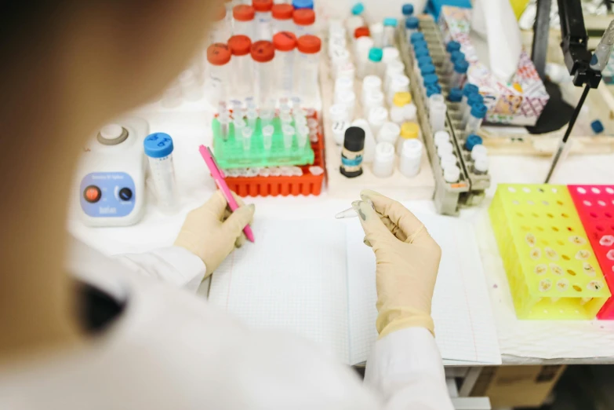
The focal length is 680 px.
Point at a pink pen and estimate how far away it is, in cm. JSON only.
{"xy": [223, 184], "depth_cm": 90.8}
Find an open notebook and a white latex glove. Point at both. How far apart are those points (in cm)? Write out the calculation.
Open notebook: at (345, 288), depth: about 85.5 cm
White latex glove: at (399, 262), depth: about 80.3 cm
Gap across the image: about 7.1 cm
Depth gap = 85.5 - 80.3 = 5.2 cm
Total distance = sqrt(gap across the image^2 + depth gap^2) = sqrt(7.1^2 + 5.2^2) = 8.8 cm
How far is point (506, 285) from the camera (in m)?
0.87
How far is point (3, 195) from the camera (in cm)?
45.4
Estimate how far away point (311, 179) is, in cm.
94.7
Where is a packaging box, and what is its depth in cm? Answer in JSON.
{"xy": [496, 92], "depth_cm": 105.0}
